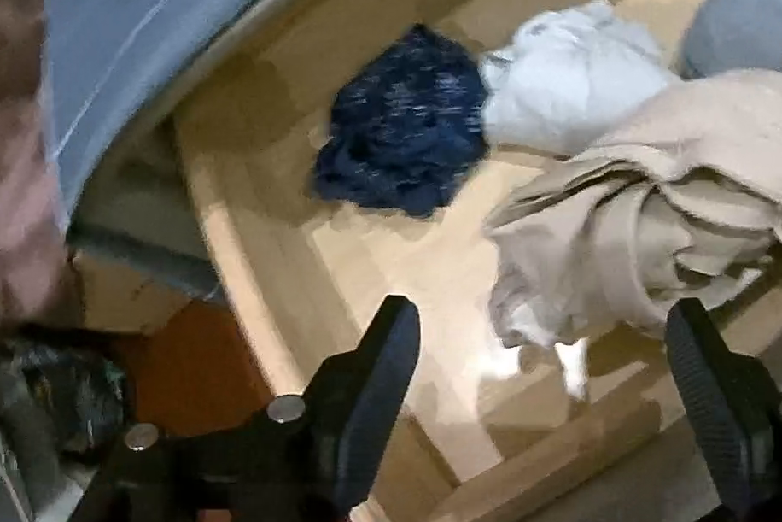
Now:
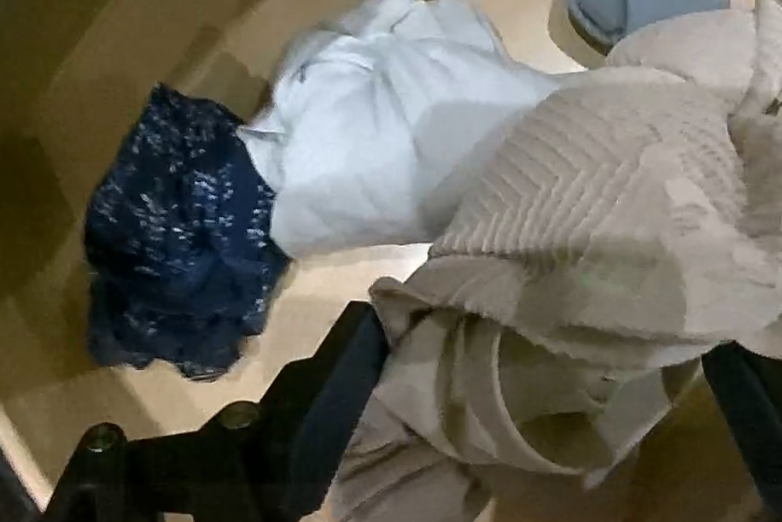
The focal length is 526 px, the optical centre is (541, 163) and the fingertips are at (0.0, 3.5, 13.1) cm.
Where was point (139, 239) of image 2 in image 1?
[382, 115]
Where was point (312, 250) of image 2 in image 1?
[504, 143]
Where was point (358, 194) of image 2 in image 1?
[550, 108]
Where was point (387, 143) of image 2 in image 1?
[574, 83]
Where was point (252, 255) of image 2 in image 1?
[466, 135]
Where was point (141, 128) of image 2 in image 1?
[403, 45]
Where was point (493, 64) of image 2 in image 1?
[653, 64]
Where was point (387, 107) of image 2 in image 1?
[580, 64]
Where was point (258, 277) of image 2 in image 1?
[465, 152]
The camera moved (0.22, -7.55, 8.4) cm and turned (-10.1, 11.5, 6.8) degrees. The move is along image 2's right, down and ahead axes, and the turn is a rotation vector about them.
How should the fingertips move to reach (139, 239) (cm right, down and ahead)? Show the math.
In image 1: (382, 115)
Lens distortion: too large to triangulate
Depth by eye ~ 12.9 cm
Right of the camera ~ -12.7 cm
Down from the camera ~ 2.4 cm
Offset = (right, down, depth) - fingertips = (-12.7, 2.4, 12.9) - (0.0, 3.5, 13.1) = (-12.7, -1.1, -0.2) cm
Between the fingers? no
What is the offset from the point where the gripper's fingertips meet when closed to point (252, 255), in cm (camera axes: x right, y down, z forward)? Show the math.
In image 1: (466, 135)
Lens distortion: significant, but it mostly cancels in the depth
Without the rotation = (466, 135) rotated by (10.1, -11.5, -6.8) degrees = (341, 53)
Disparity in y = 53 - 255 = -202 px
Pixels from centre = 53 - 163 = -110 px
Depth = (focal length * move down - pixels from centre * move ahead) / disparity = (526 * (-7.55) - (-110) * 8.4) / (-202) = (-3971.3 - (-924)) / (-202) = -3047.3 / (-202) = 15.1 cm
Right of the camera ~ -9.4 cm
Down from the camera ~ 3.0 cm
Offset = (right, down, depth) - fingertips = (-9.4, 3.0, 15.1) - (0.0, 3.5, 13.1) = (-9.4, -0.5, 2.0) cm
Between the fingers? no
